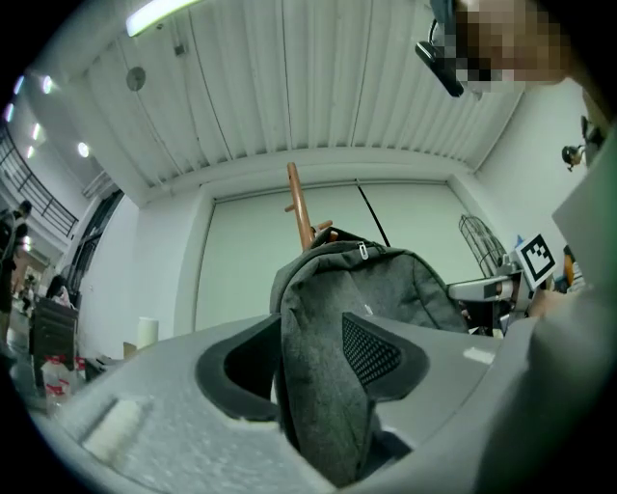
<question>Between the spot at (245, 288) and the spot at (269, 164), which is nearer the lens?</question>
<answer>the spot at (245, 288)</answer>
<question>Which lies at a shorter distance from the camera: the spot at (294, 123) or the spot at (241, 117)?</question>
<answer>The spot at (241, 117) is nearer the lens.</answer>
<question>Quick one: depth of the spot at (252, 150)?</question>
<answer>1.41 m or so.</answer>
